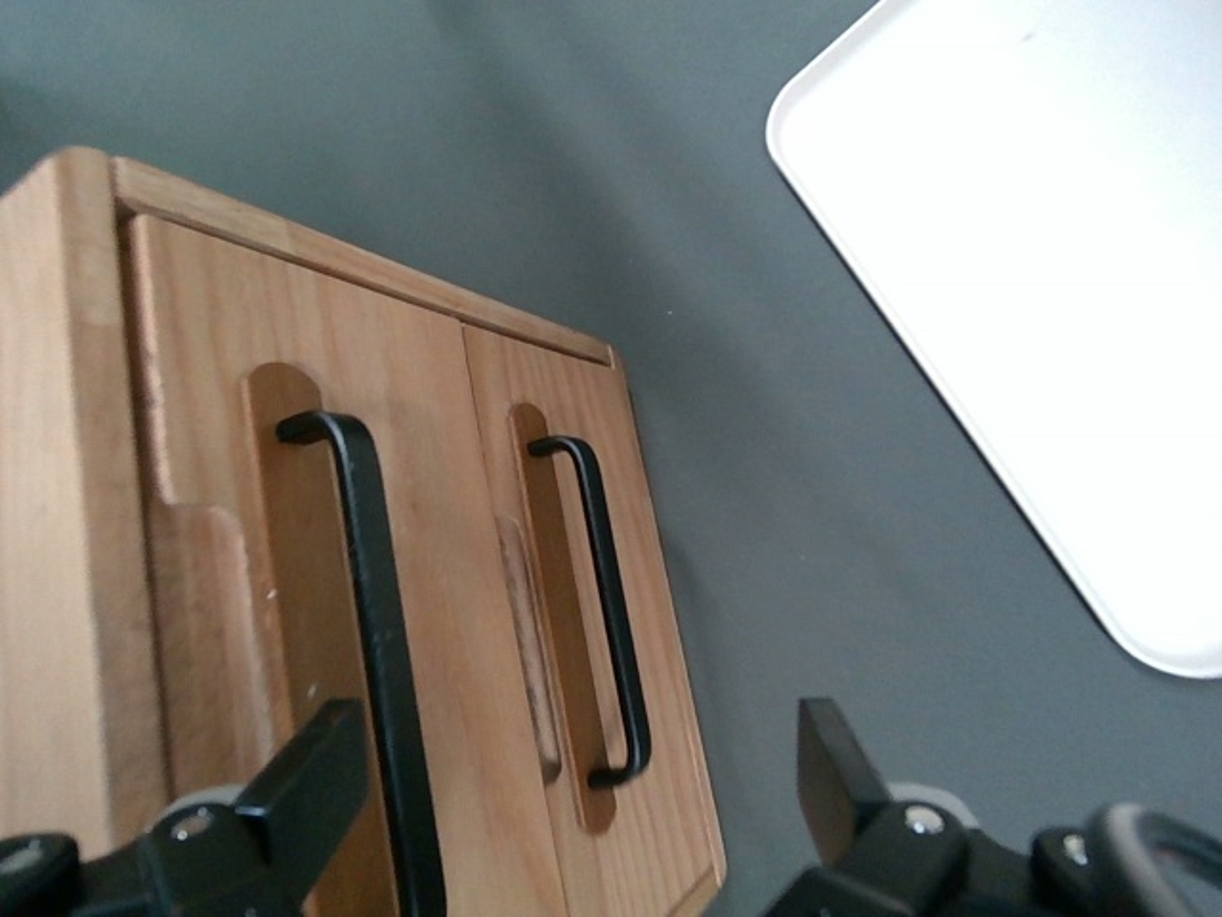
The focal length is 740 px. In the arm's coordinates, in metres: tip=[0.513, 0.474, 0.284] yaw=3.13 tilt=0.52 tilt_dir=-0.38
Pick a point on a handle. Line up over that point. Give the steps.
Handle: pixel (604, 778)
Going straight down, the gripper lands at: (855, 574)
Error right in the picture ~ -0.089 m
Error up in the picture ~ -0.084 m
Picture right, in the arm's axes = (cos(yaw), sin(yaw)) = (cos(3.13), sin(3.13)) = (-1.000, 0.012)
Picture up, in the arm's axes = (-sin(yaw), cos(yaw)) = (-0.012, -1.000)
Move = error right * picture right + error up * picture up = -0.089 * (-1.000, 0.012) + (-0.084) * (-0.012, -1.000) = (0.090, 0.083) m
New position = tip + move = (0.513, 0.474) + (0.090, 0.083) = (0.603, 0.557) m
Length of the move = sqrt(0.090**2 + 0.083**2) = 0.122 m
Already lined up (within 0.02 m)? 0.122 >= 0.02, so no
